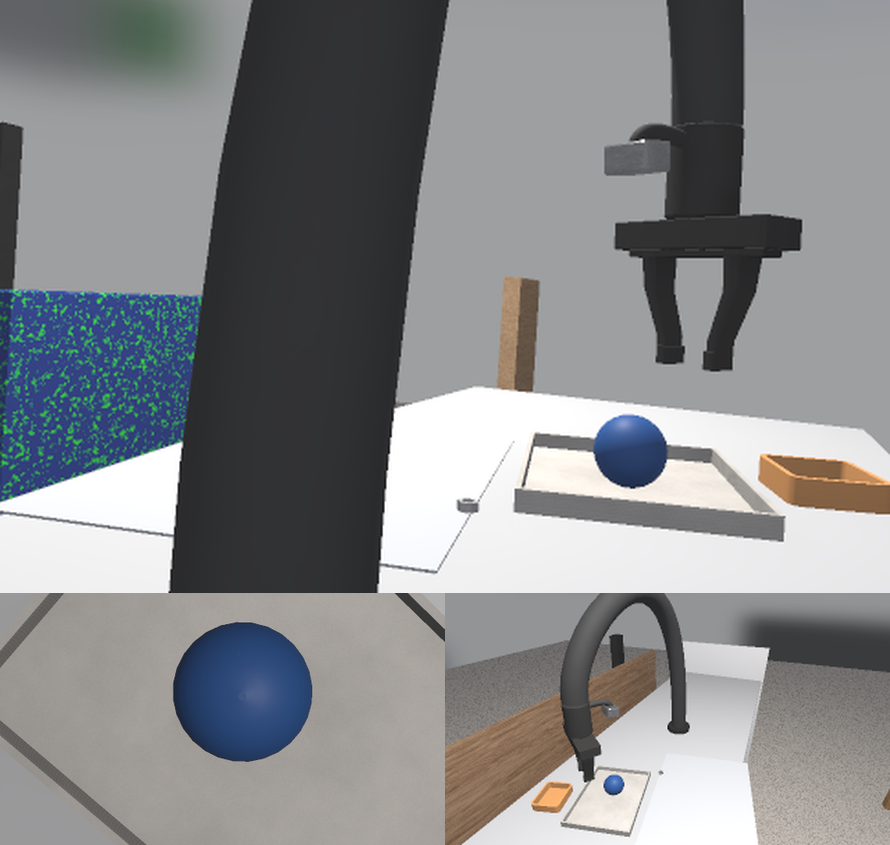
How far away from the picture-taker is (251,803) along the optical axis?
0.248 metres

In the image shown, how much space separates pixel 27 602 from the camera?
246 mm

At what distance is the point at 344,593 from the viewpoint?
236 mm

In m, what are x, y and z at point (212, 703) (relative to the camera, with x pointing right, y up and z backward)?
(-0.003, 0.006, -0.189)

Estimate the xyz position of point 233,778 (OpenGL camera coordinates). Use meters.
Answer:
(0.005, -0.028, -0.247)

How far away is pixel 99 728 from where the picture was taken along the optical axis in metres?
0.247

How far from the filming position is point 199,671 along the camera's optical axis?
0.192 meters

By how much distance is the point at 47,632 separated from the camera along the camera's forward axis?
0.244 meters

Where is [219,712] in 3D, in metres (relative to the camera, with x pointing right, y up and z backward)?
(-0.001, 0.002, -0.189)

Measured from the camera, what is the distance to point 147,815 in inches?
9.86

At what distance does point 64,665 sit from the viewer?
245 mm

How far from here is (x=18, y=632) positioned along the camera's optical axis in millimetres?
234
